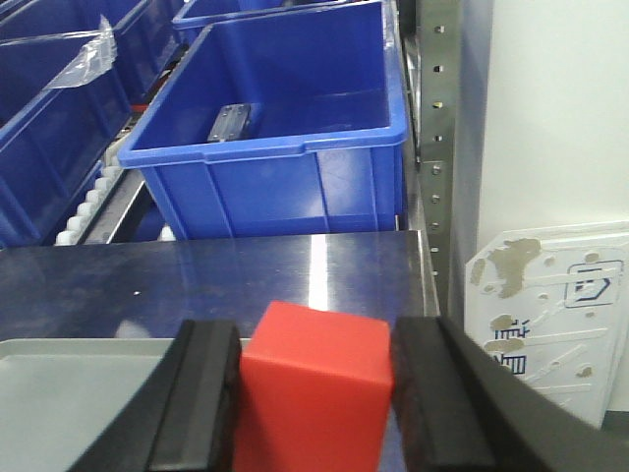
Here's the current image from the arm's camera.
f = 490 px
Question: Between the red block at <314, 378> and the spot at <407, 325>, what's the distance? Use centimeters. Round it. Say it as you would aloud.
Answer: Two centimetres

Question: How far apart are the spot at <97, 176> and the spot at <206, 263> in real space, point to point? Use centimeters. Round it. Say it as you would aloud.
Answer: Forty-three centimetres

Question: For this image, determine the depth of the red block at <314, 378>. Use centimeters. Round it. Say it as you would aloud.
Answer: Ten centimetres

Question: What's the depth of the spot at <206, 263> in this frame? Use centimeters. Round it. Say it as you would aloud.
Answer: Sixty-one centimetres

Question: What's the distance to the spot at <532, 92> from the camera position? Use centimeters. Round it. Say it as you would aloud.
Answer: Seventy-two centimetres

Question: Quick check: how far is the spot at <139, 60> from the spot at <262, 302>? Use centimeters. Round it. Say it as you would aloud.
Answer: Seventy-six centimetres

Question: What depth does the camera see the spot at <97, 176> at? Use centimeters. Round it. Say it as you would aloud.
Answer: Ninety-one centimetres

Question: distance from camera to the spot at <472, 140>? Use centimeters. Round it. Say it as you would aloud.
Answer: Eighty-five centimetres

